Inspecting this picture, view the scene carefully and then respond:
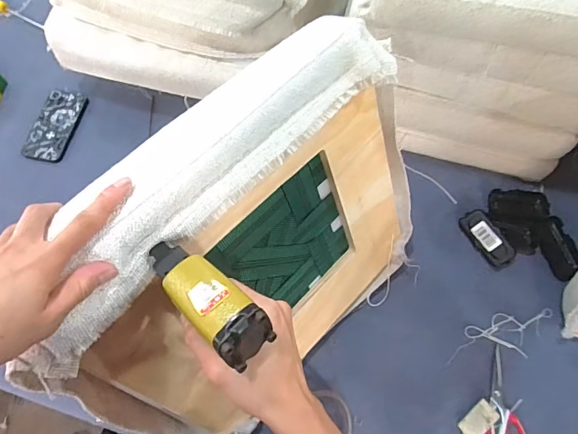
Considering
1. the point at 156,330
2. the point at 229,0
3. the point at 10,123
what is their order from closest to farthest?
the point at 156,330, the point at 229,0, the point at 10,123

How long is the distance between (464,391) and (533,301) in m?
0.21

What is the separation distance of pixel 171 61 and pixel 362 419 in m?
0.69

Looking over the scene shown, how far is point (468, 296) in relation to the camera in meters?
0.73

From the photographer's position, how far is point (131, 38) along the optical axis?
718mm

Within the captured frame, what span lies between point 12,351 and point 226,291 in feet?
0.49

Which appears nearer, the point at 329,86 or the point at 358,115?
the point at 329,86

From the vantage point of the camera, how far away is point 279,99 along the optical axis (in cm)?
40.4

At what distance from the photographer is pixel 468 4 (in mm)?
484

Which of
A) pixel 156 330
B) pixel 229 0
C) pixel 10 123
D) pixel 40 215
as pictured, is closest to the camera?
pixel 40 215

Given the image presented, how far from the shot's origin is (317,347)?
69.1 centimetres

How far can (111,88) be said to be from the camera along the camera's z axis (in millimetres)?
860

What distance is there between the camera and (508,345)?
70.1cm

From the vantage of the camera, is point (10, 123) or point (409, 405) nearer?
point (409, 405)

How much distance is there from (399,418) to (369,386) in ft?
0.22

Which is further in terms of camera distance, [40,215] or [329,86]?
[329,86]

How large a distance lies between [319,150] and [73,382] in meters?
0.36

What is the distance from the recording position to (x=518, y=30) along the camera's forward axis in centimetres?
51.0

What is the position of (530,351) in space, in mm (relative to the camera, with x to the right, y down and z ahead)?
(415, 230, 697)

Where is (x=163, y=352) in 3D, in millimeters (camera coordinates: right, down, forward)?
(-137, 148, 445)

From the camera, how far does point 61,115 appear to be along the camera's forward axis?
32.57 inches

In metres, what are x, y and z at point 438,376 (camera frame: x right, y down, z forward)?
(0.251, 0.267, 0.680)

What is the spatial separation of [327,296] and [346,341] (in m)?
0.12
